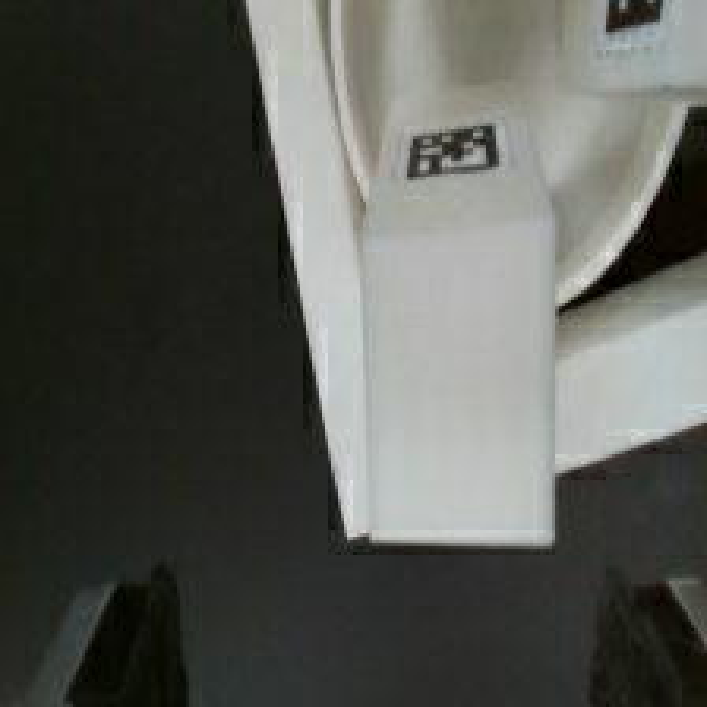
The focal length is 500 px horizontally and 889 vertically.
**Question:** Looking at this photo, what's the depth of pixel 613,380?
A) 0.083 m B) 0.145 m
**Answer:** B

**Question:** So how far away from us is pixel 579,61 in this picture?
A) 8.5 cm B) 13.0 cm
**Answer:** B

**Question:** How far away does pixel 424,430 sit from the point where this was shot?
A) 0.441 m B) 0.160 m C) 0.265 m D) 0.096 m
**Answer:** D

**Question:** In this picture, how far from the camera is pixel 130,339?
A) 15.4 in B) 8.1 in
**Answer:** B

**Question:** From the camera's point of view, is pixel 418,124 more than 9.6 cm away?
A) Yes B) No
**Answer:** A

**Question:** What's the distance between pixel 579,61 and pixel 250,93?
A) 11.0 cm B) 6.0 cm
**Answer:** A

